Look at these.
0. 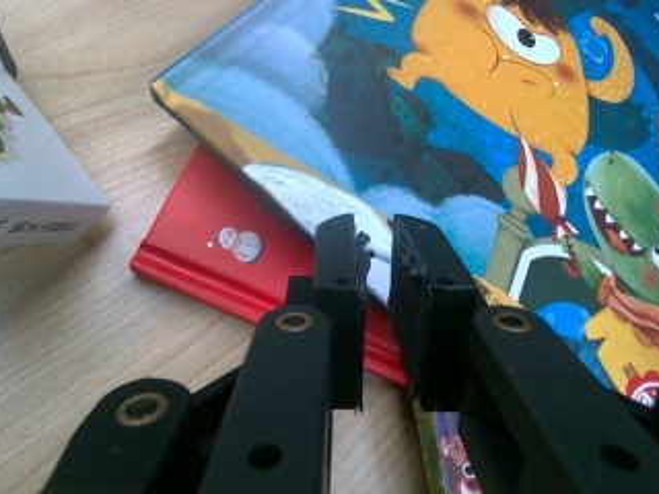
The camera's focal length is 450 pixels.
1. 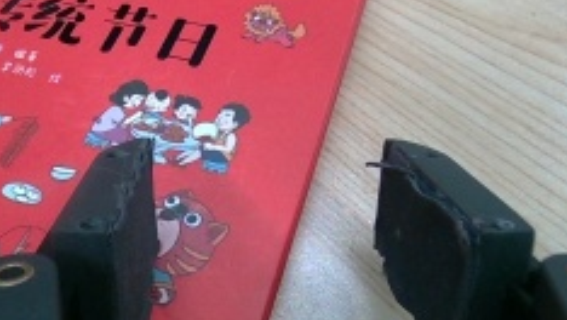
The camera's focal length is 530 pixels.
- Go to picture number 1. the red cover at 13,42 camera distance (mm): 136
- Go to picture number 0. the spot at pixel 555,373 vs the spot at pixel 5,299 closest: spot at pixel 555,373
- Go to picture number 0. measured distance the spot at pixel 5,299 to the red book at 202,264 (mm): 54
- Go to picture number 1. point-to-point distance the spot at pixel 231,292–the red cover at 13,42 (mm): 92
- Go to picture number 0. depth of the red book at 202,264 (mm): 132
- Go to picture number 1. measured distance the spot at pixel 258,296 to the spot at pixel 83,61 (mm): 76
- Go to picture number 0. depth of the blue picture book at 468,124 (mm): 155
